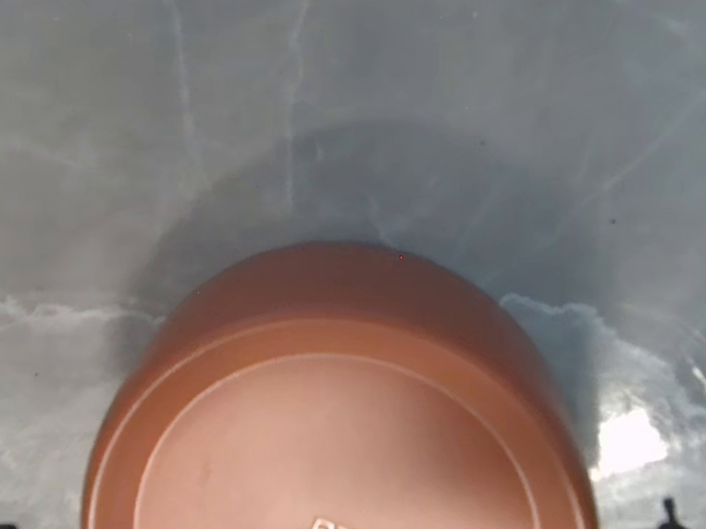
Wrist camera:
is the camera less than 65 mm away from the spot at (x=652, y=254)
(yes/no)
no

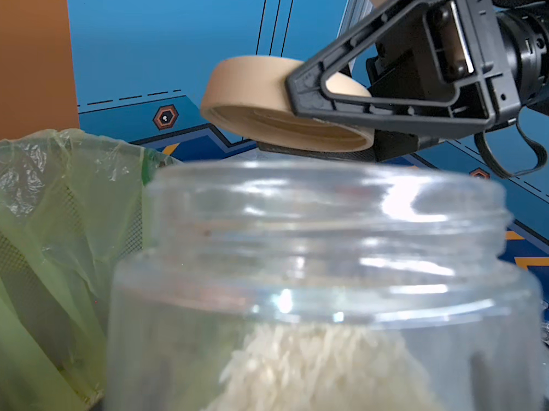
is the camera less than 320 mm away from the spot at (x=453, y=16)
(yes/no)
yes

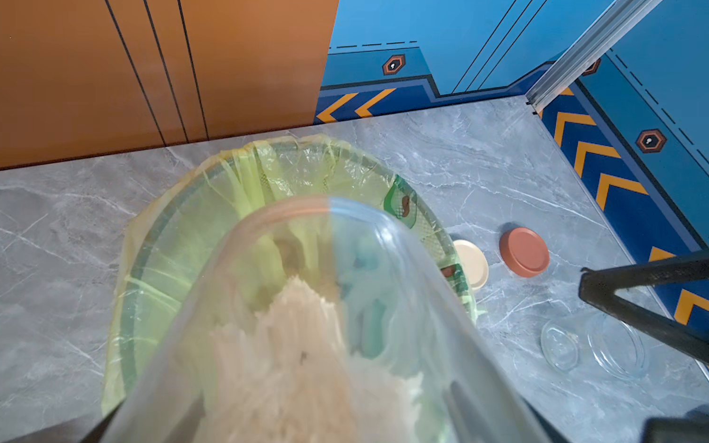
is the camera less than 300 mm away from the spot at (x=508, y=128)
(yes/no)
no

